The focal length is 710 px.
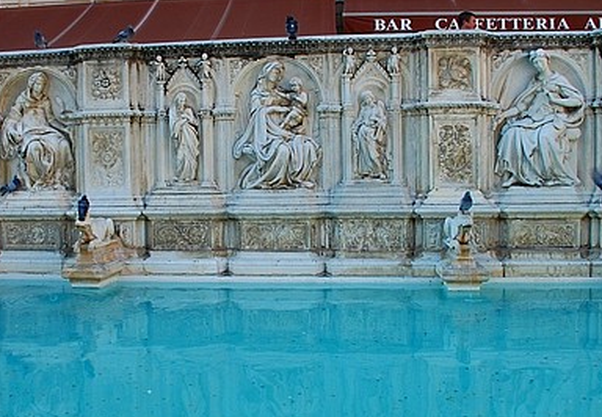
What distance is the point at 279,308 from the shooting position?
316 inches

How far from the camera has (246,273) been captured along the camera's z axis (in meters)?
9.64

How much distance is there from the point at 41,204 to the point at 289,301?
13.9 ft

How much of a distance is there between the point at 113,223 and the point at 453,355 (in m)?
5.51

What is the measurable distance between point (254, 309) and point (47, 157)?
14.2 ft

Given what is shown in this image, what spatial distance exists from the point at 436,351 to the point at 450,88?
178 inches

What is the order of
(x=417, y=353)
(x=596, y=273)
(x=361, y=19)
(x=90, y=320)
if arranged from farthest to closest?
(x=361, y=19) → (x=596, y=273) → (x=90, y=320) → (x=417, y=353)

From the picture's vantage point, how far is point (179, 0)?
17.0 metres

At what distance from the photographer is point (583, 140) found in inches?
392

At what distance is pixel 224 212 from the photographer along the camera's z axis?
32.3ft

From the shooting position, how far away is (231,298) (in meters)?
8.52

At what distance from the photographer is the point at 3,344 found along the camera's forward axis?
662cm

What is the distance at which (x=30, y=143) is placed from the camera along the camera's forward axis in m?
10.2

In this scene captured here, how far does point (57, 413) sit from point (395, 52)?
22.2 feet

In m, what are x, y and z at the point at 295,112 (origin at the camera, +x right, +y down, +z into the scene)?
(-0.08, -1.33, 9.87)

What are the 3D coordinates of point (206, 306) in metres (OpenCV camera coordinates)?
(-1.09, 1.12, 8.12)

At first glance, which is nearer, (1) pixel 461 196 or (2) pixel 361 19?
(1) pixel 461 196

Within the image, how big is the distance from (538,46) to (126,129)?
19.0 ft

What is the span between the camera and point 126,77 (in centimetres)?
1003

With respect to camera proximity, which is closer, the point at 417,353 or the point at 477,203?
the point at 417,353

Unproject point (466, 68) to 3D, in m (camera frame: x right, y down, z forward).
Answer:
(2.20, -1.87, 9.69)

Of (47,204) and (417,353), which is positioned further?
(47,204)

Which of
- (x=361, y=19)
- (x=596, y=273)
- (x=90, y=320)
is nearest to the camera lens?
(x=90, y=320)
